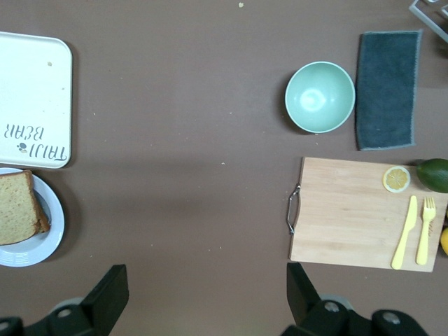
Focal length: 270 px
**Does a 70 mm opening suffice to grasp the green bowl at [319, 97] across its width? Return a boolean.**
false

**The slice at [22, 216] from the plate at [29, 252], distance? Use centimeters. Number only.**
9.7

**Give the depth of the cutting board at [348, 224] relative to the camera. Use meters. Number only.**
0.598

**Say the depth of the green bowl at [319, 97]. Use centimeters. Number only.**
54.8

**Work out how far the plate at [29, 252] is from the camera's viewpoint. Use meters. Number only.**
0.587

